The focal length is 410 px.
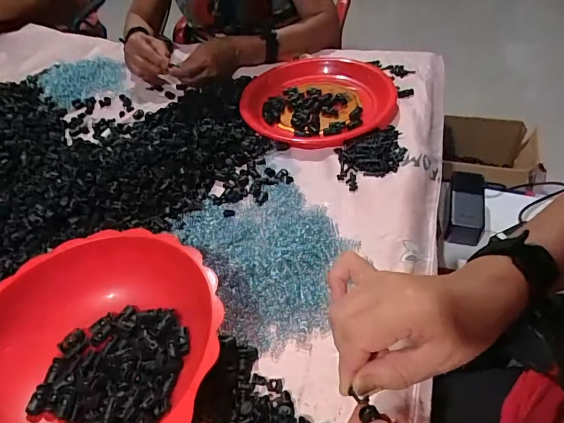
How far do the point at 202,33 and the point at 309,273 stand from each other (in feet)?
2.85

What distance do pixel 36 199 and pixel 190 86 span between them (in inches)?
15.27

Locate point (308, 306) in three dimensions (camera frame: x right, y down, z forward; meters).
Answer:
(0.028, 0.101, 0.438)

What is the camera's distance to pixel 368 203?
0.55 m

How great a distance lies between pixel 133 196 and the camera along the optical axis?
0.56 metres

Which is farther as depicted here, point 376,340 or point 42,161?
point 42,161

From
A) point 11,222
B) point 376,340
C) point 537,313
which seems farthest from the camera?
point 11,222

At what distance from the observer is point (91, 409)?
0.37 m

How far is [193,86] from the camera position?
83.7 cm

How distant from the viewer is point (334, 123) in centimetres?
68.0

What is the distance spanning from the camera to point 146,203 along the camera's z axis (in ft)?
1.83

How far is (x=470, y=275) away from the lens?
1.044 feet

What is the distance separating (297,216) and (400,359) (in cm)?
27.3

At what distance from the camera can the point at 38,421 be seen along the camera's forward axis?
38.0 centimetres

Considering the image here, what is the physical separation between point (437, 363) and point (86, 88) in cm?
85.1

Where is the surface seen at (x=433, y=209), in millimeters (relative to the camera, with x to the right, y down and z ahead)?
(201, -2, 550)

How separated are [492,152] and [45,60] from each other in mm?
1272

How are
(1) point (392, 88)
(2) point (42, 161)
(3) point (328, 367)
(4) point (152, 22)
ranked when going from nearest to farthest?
(3) point (328, 367) < (2) point (42, 161) < (1) point (392, 88) < (4) point (152, 22)

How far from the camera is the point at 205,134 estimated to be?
65.3 centimetres

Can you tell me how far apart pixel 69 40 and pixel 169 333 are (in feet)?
3.23

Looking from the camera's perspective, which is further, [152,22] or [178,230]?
[152,22]

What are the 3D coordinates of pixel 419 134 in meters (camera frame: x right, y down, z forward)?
(0.213, -0.120, 0.641)

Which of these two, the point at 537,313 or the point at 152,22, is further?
the point at 152,22
